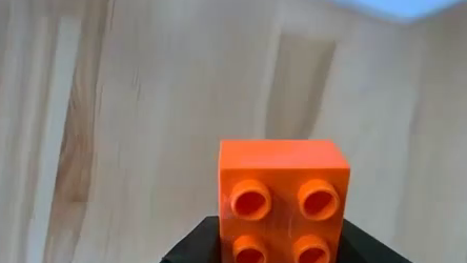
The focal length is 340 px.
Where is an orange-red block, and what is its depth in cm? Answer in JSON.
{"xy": [281, 176], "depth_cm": 7.7}
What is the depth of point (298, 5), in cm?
17.7
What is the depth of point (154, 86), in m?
0.166
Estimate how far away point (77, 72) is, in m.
0.159
